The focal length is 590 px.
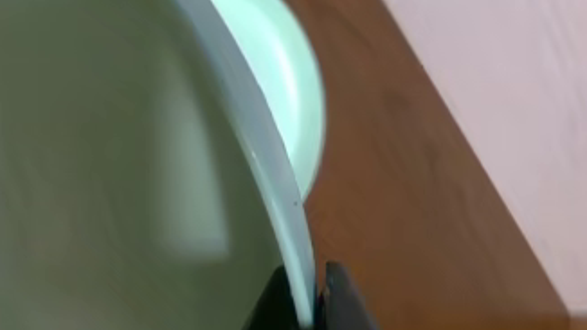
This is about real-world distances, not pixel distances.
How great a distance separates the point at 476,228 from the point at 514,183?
88 millimetres

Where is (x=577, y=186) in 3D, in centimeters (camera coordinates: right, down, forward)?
(34.5, 2.6, 71.0)

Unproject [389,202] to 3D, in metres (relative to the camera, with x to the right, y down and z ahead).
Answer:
(0.092, 0.035, 0.564)

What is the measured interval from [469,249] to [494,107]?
0.544 feet

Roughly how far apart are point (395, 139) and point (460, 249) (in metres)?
0.16

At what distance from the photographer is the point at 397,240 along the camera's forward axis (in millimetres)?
566

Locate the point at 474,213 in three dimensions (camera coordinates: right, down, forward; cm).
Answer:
(21.8, 5.7, 71.0)

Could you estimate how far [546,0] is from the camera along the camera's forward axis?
542 millimetres

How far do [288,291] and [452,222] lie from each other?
60.5 cm

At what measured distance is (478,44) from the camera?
60.7cm

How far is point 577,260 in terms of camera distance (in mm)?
813

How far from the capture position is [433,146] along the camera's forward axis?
651 millimetres

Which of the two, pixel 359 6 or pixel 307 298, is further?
pixel 359 6

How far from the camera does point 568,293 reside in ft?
2.88

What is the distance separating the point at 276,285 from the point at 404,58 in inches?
22.62

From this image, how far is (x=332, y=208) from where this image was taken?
1.622 feet

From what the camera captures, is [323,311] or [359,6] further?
[359,6]

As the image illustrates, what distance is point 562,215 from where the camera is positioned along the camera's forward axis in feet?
2.49

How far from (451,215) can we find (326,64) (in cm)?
25.4

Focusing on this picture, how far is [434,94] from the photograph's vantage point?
0.68 meters
